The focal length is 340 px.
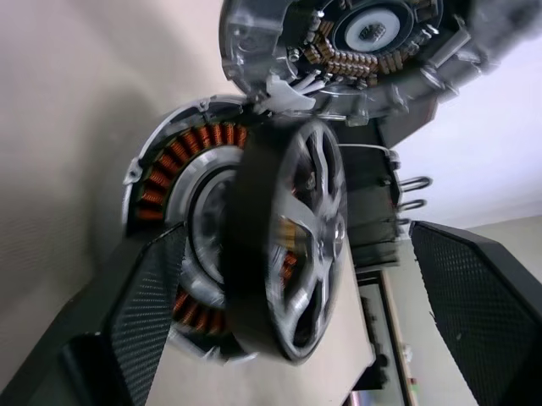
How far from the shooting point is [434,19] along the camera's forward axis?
10.8 cm

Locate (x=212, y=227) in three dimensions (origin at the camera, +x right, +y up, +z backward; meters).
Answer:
(-0.022, -0.008, -0.125)

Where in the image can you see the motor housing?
(182, 220)

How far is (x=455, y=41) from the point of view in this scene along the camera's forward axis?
11.1 cm

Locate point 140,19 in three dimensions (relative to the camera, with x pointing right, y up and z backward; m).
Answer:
(-0.062, 0.089, -0.155)

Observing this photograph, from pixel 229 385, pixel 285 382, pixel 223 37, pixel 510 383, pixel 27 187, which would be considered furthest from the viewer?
pixel 285 382

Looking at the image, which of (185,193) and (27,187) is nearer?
(27,187)

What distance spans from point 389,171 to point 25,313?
0.84m

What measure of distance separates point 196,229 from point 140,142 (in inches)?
1.37

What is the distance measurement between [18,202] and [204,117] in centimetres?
7.5

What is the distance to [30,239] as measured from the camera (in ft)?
0.28

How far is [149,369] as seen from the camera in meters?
0.07

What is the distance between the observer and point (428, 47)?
11.8 cm

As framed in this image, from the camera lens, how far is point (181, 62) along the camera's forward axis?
0.601ft

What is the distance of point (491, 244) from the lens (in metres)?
0.07

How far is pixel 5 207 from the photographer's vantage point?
82mm

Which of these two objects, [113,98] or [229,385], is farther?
[229,385]

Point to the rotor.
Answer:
(288, 254)

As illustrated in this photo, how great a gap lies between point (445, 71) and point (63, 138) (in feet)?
0.44
